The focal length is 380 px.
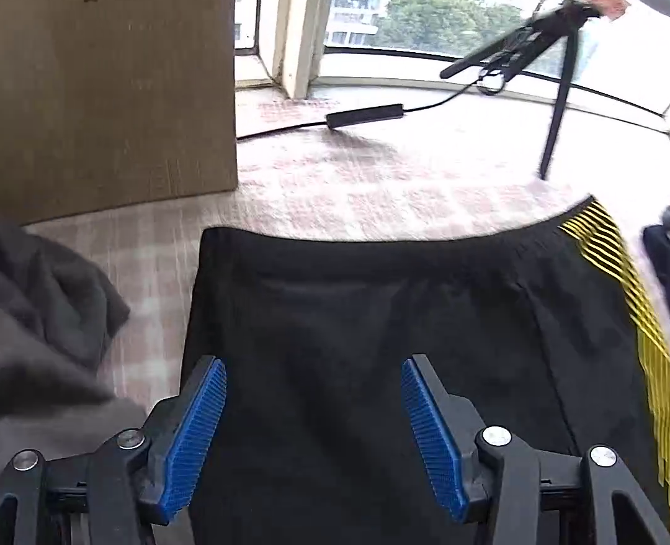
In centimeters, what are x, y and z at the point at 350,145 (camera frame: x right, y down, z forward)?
(1.4, -10.6, 30.8)

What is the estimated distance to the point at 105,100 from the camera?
0.179 m

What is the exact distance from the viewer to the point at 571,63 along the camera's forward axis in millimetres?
264

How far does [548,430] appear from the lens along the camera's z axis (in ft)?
0.663

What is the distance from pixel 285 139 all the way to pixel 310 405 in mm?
210

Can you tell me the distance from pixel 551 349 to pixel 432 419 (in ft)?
0.628

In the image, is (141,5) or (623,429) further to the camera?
(623,429)

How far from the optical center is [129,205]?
0.239 meters

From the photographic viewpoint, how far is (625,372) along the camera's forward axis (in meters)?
0.236

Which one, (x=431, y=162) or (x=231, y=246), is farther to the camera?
(x=431, y=162)

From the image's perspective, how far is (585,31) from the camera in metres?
0.382

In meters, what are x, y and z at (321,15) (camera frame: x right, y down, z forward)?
(-0.009, -0.221, 0.276)

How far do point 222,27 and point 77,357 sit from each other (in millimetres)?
197

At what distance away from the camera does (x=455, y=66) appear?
35.6 centimetres

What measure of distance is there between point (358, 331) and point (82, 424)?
5.94 inches

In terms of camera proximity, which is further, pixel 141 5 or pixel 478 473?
pixel 141 5

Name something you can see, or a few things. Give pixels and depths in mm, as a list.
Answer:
- wooden panel (43, 28): 130 mm

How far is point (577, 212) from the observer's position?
0.296 meters
